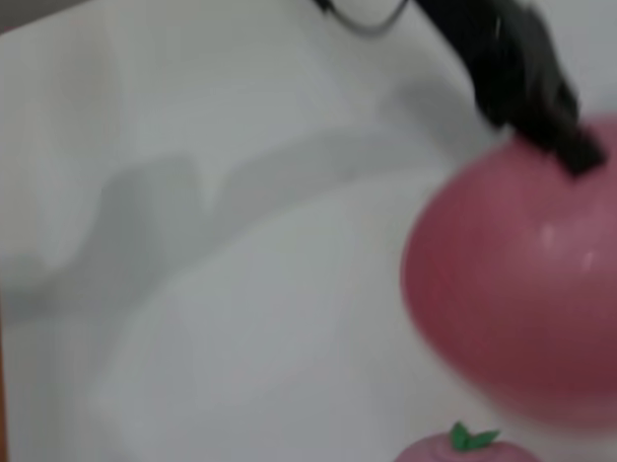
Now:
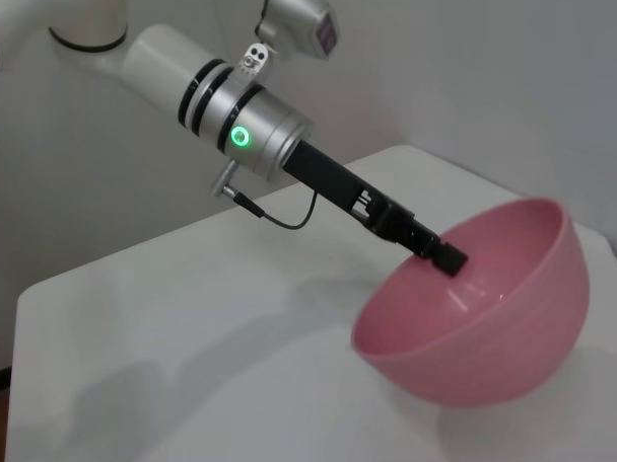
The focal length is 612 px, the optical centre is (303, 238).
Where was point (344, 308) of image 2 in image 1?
[381, 121]
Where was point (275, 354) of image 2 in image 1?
[299, 173]
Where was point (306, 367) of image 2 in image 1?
[337, 194]
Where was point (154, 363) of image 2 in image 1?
[157, 168]
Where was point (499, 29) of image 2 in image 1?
out of view
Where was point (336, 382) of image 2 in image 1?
[372, 217]
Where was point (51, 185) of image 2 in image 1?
out of view
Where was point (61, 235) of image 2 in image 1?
out of view
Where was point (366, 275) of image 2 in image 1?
[408, 77]
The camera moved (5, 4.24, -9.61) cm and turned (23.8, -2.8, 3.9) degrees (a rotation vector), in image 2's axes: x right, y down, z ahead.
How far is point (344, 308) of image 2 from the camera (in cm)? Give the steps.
Match in image 1: (381, 121)
Lens distortion: small
With the camera's turn undone = (381, 121) rotated by (-23.8, 2.8, -3.9) degrees = (413, 373)
Shift in x = 413 - 344 = 69 px
Pixels from centre = 413 - 303 = 110 px
Depth = (focal length * move right - pixels from centre * move ahead) / shift = (612 * 5 - 110 * (-9.61)) / 69 = (3060 - (-1057.1)) / 69 = 4117.1 / 69 = 59.7 cm
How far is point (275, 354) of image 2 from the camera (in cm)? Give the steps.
Match in image 1: (299, 173)
Lens distortion: small
With the camera's turn undone = (299, 173) rotated by (-23.8, 2.8, -3.9) degrees = (334, 433)
Shift in y = 433 - 354 = 79 px
Pixels from centre = 433 - 238 = 195 px
Depth = (focal length * move down - pixels from centre * move ahead) / shift = (612 * 4.24 - 195 * (-9.61)) / 79 = (2594.88 - (-1873.95)) / 79 = 4468.83 / 79 = 56.6 cm
